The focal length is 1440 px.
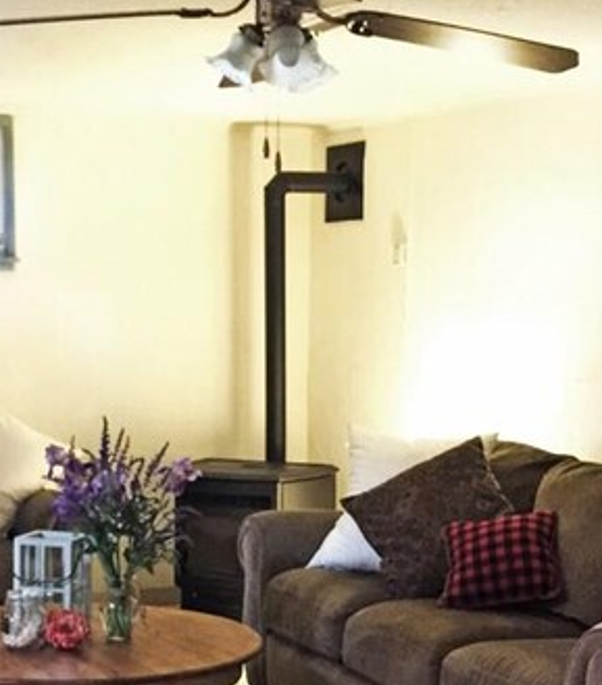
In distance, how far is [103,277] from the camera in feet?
21.2

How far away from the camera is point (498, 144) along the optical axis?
5.74m

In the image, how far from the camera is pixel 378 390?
649 cm

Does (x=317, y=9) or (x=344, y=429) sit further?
(x=344, y=429)

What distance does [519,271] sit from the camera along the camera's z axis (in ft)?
18.4

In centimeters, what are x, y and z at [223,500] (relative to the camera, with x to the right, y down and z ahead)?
(-32, 65, 584)

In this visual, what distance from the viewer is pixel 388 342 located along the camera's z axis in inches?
252

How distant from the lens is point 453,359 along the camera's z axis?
5993 millimetres

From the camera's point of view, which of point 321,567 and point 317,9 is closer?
point 317,9

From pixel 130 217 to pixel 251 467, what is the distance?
4.32 ft

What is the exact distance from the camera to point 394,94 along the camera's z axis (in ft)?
18.5

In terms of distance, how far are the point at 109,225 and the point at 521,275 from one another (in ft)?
6.37

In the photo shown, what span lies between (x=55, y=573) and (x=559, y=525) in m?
1.57

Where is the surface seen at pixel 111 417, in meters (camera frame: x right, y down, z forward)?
(-0.86, 0.34, 6.51)

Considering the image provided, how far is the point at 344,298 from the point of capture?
22.1ft

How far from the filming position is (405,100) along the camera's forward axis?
580 cm

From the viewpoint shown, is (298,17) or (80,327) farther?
(80,327)

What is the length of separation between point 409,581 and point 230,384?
8.11ft

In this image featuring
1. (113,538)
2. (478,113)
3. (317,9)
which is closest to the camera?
(317,9)

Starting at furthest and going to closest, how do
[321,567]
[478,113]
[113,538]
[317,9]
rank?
[478,113], [321,567], [113,538], [317,9]

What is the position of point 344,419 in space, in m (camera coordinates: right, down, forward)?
(0.20, 0.36, 6.74)

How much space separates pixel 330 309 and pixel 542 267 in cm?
157

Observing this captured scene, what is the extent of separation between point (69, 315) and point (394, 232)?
1490mm
